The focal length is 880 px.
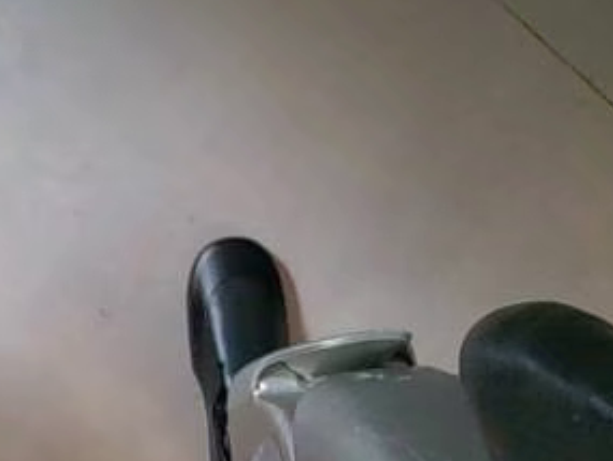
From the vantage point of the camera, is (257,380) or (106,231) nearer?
(257,380)

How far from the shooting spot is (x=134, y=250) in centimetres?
61.3

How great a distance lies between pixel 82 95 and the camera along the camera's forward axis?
24.25 inches

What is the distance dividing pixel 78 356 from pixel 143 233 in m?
0.099

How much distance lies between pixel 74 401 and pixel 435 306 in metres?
0.271

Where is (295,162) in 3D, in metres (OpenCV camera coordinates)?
(-0.009, -0.048, 0.637)

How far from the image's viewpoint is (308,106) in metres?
0.643

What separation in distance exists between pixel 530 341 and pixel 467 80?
0.592m

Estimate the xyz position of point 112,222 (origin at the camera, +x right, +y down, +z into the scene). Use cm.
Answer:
(-13.8, -0.6, 61.1)

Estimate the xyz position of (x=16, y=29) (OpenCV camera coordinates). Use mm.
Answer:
(-206, -143, 607)

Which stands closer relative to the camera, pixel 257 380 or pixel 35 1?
pixel 257 380

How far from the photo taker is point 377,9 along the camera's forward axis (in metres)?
0.653

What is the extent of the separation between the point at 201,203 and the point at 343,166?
0.344 feet

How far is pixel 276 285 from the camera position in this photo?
1.979 ft

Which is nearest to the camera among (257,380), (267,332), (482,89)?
(257,380)

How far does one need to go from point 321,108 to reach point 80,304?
0.222 meters

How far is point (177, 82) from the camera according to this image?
0.628m

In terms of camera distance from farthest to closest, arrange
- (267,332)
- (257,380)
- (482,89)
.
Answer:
1. (482,89)
2. (267,332)
3. (257,380)

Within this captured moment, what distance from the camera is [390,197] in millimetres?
647

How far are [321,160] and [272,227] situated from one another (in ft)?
0.194

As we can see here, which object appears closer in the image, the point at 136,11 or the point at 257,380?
the point at 257,380

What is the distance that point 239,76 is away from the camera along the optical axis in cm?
63.6

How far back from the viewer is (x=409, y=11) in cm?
65.7
